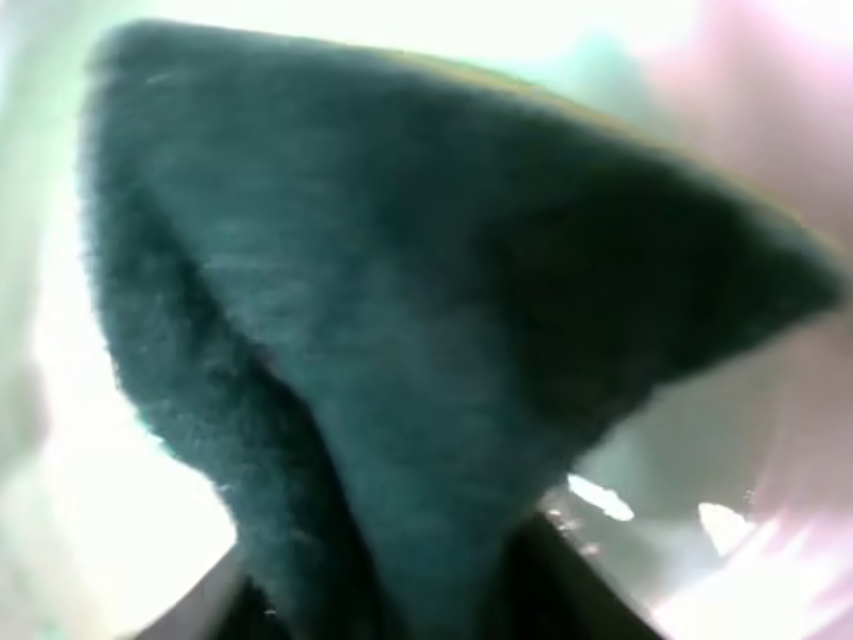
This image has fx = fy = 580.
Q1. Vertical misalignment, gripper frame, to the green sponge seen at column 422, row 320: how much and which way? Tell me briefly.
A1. A correction of 4 cm up.

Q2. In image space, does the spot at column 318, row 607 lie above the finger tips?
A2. No.

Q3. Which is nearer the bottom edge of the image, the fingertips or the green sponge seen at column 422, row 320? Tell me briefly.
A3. The fingertips are nearer the bottom of the image than the green sponge seen at column 422, row 320.

